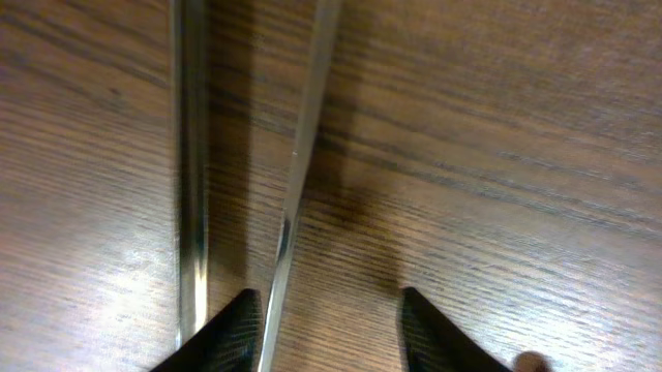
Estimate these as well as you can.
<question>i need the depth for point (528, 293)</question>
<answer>0.101 meters</answer>
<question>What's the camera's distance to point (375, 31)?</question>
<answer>0.087 meters</answer>
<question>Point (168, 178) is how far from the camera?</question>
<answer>0.104 meters</answer>
